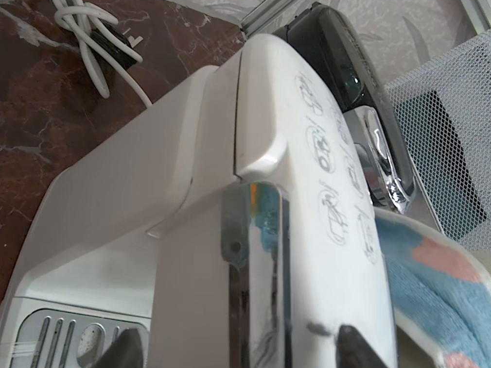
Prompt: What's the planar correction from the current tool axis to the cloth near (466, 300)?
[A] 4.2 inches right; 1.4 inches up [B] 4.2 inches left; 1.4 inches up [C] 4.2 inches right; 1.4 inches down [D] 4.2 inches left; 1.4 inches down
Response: [C]

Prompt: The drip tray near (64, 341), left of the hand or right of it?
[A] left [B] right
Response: [A]

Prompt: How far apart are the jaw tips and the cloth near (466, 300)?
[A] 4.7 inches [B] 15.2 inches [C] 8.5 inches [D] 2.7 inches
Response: [A]

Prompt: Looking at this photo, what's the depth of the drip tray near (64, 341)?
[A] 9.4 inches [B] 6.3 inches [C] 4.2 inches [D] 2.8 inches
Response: [A]

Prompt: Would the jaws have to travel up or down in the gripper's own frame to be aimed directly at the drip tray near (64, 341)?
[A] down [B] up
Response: [A]

